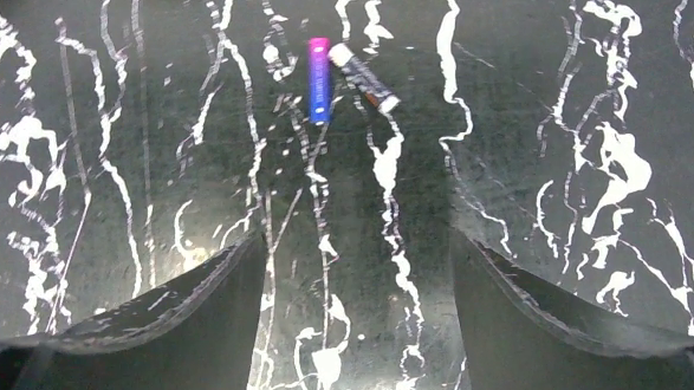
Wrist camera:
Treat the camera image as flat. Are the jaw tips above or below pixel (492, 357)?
above
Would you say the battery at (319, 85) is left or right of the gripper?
left
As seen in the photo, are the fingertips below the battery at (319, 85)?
yes
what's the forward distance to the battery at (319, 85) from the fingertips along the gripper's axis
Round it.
11 centimeters
